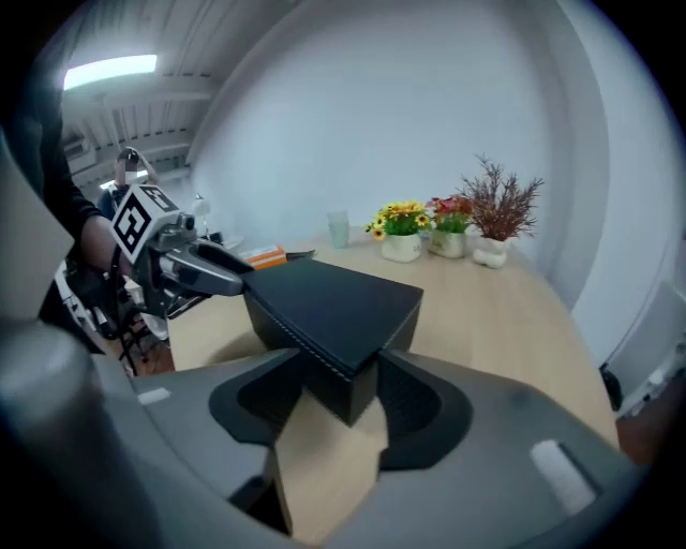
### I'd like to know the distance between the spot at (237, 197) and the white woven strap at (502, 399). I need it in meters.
I don't see the white woven strap anywhere in the frame.

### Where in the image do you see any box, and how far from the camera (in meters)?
(323, 306), 0.117 metres

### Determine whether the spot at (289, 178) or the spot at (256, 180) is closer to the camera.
Looks like the spot at (289, 178).

